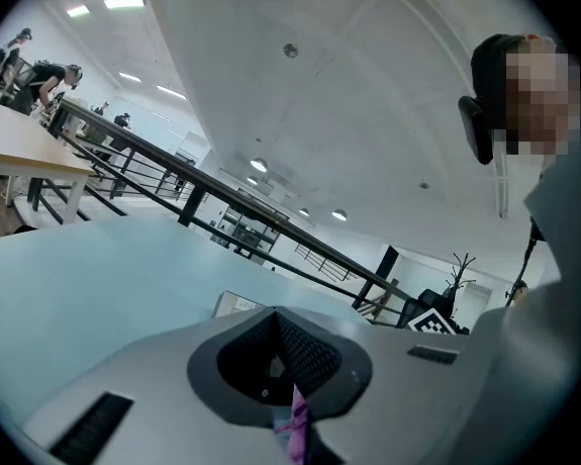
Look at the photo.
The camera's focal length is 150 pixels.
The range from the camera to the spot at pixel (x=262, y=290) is 51.0 cm.
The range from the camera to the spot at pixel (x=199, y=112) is 242.5 cm.
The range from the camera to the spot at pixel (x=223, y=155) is 513.2 cm.
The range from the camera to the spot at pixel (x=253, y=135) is 387.7 cm.
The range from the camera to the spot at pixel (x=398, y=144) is 237.4 cm.
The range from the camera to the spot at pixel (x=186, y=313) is 22.3 cm.
